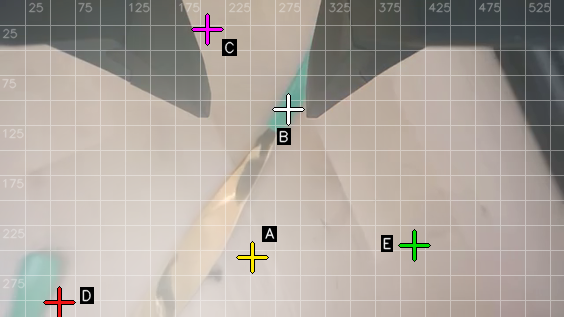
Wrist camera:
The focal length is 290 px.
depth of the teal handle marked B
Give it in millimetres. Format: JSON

{"value_mm": 148}

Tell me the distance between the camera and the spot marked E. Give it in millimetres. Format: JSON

{"value_mm": 148}

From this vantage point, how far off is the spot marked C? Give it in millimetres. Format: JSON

{"value_mm": 150}

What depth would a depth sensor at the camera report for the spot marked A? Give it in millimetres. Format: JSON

{"value_mm": 143}

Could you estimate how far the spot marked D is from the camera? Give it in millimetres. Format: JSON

{"value_mm": 136}

